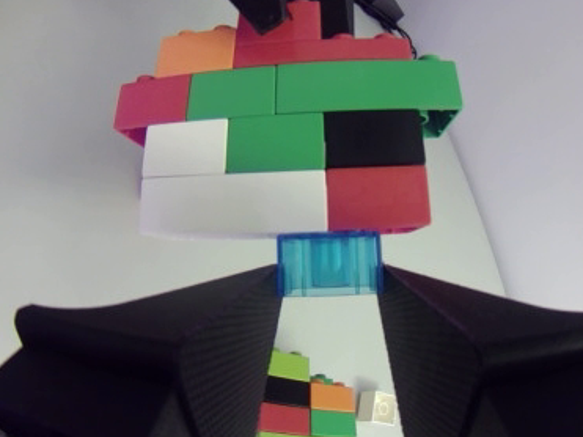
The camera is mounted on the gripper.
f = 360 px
### How much is the distance from the assembly near [286, 134] to the blue brick near [332, 260]? In centimetres, please. Just the number.
4.1

### gripper aperture needed for the blue brick? In centimetres, please. Just the number.
1.9

### Longest visible extent of the blue brick? In centimetres, please. Just the number.
3.1

